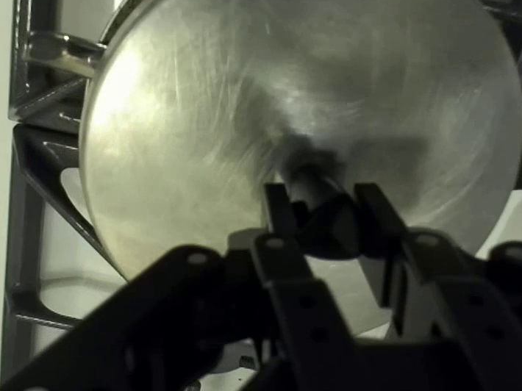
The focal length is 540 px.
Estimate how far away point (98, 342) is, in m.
0.09
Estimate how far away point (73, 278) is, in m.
0.35
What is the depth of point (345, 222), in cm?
15.4
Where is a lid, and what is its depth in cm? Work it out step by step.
Position in the image: (301, 84)
Edge pixels: (83, 109), (517, 75)
Span in the image = √((517 - 83)² + (109 - 75)²) = 435 px
Physical span ≈ 14.3 cm
Distance from the camera = focal length × physical span / span in the image = 540 × 14.3 / 435 = 17.8 cm
